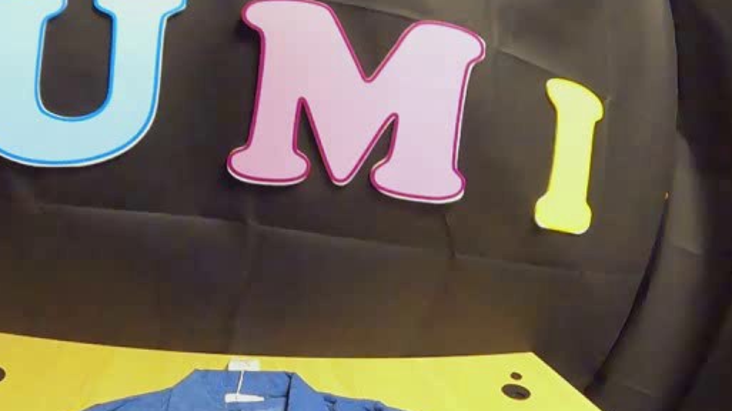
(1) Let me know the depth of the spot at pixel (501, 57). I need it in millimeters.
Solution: Around 715 mm.
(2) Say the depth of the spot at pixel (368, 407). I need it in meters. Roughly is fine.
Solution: Around 0.61 m.
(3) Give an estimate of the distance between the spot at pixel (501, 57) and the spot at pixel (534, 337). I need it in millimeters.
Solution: Around 624 mm.
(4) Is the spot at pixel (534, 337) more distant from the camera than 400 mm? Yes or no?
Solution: Yes.
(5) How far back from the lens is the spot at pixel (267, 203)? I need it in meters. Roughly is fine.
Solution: Around 0.66 m.
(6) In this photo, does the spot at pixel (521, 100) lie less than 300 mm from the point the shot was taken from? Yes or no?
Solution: No.
